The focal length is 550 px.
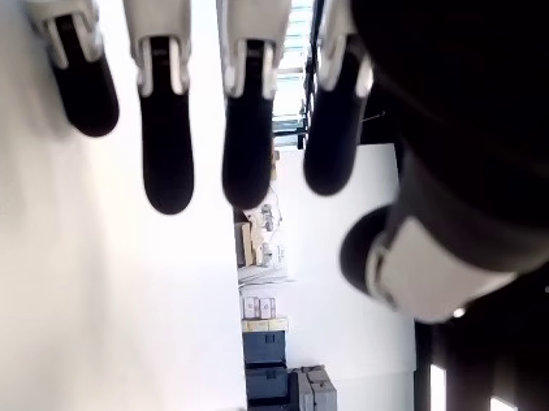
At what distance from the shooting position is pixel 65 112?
0.102m

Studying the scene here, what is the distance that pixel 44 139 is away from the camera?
0.095 meters

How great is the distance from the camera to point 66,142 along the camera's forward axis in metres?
0.107

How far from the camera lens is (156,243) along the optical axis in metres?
0.185

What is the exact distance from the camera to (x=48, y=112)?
98 millimetres
